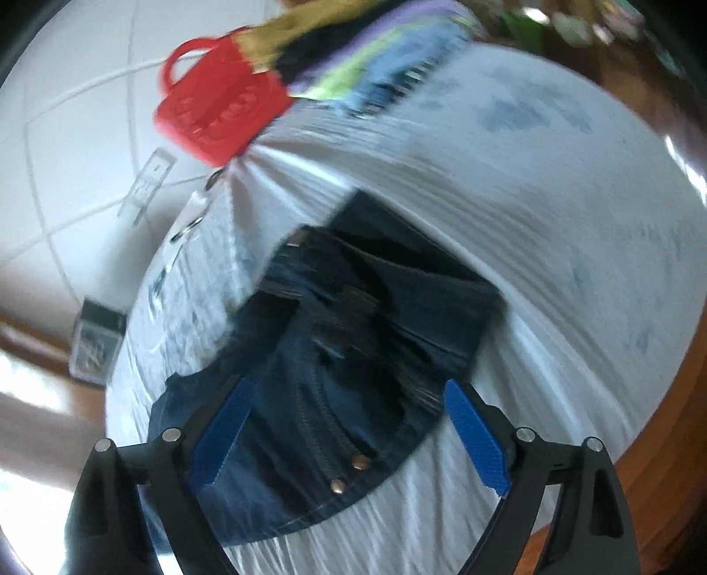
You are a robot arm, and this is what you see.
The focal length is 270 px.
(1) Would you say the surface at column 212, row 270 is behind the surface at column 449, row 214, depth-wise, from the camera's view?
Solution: yes
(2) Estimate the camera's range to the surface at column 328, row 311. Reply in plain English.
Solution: I'd estimate 18.3cm.
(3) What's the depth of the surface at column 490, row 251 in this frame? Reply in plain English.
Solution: Close to 17.4cm.
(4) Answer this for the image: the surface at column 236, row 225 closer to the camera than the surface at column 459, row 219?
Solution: no
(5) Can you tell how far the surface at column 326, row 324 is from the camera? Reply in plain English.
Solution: Its depth is about 18.0cm.
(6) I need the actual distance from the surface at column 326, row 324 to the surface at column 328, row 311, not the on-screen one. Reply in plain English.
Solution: My estimate is 0.9cm.
